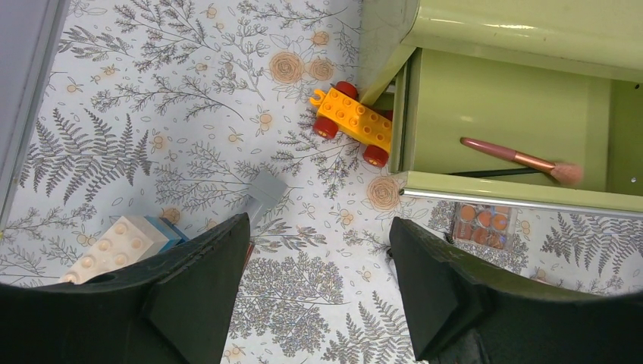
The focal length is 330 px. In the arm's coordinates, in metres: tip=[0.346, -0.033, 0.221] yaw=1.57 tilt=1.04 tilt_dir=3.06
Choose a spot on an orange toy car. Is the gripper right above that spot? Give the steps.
Orange toy car: pixel (344, 115)
Spot straight below the gripper: (295, 233)
Error right in the picture ≈ 0.048 m
Error up in the picture ≈ 0.124 m
Picture right, in the arm's axes = (cos(yaw), sin(yaw)) = (cos(1.57), sin(1.57)) = (0.001, 1.000)
Picture up, in the arm's axes = (-sin(yaw), cos(yaw)) = (-1.000, 0.001)
Move = error right × picture right + error up × picture up = 0.048 × (0.001, 1.000) + 0.124 × (-1.000, 0.001) = (-0.124, 0.048) m
Target = tip + move = (0.346, -0.033) + (-0.124, 0.048) = (0.222, 0.015) m
Length of the move = √((-0.124)² + 0.048²) = 0.133 m
Lined up (within 0.02 m)? 0.133 ≥ 0.02, so no
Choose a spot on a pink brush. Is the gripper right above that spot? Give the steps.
Pink brush: pixel (566, 172)
Spot straight below the gripper: (295, 233)
Error right in the picture ≈ 0.251 m
Error up in the picture ≈ 0.057 m
Picture right, in the arm's axes = (cos(yaw), sin(yaw)) = (cos(1.57), sin(1.57)) = (0.001, 1.000)
Picture up, in the arm's axes = (-sin(yaw), cos(yaw)) = (-1.000, 0.001)
Move = error right × picture right + error up × picture up = 0.251 × (0.001, 1.000) + 0.057 × (-1.000, 0.001) = (-0.057, 0.251) m
Target = tip + move = (0.346, -0.033) + (-0.057, 0.251) = (0.289, 0.218) m
Length of the move = √((-0.057)² + 0.251²) = 0.257 m
Lined up (within 0.02 m)? 0.257 ≥ 0.02, so no
